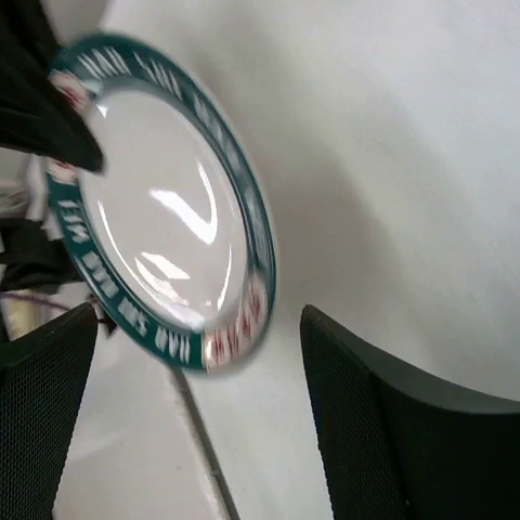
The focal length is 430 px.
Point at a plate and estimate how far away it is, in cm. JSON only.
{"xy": [167, 232], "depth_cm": 23.7}
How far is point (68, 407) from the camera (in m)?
0.12
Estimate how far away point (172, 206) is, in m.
0.23
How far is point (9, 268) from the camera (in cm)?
48.2
